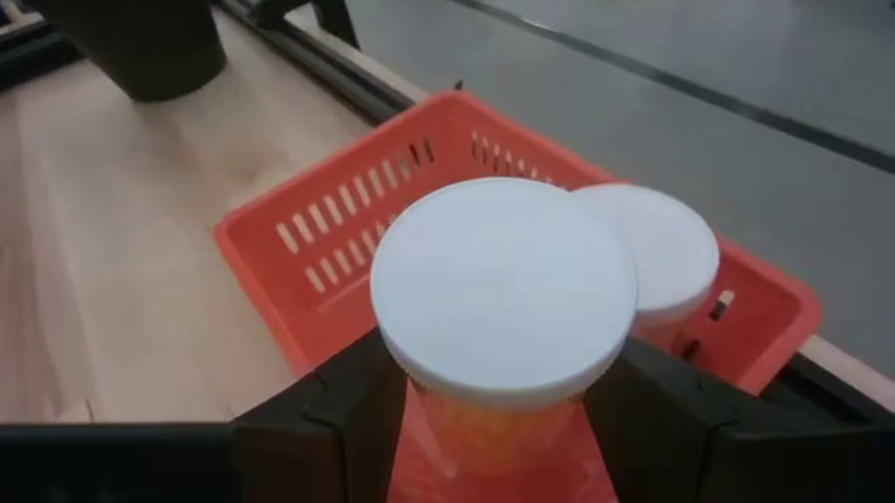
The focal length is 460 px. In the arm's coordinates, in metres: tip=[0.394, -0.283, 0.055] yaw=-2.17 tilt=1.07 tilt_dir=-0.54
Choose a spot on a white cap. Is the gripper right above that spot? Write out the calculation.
White cap: at (504, 287)
Where the gripper would land: (492, 331)
Offset right in the picture: about 0.003 m
Offset up in the picture: about -0.013 m, after correcting for the viewing angle (in raw pixels, the point is above the landing spot)
Picture right, in the arm's axes = (cos(yaw), sin(yaw)) = (cos(-2.17), sin(-2.17)) = (-0.564, -0.826)
Picture up, in the arm's axes = (-sin(yaw), cos(yaw)) = (0.826, -0.564)
Move = offset right * picture right + offset up * picture up = 0.003 * (-0.564, -0.826) + (-0.013) * (0.826, -0.564) = (-0.012, 0.005) m
Target = tip + move = (0.394, -0.283) + (-0.012, 0.005) = (0.382, -0.278) m
Length of the move = sqrt((-0.012)^2 + 0.005^2) = 0.013 m
Lined up (within 0.02 m)? 0.013 < 0.02, so yes
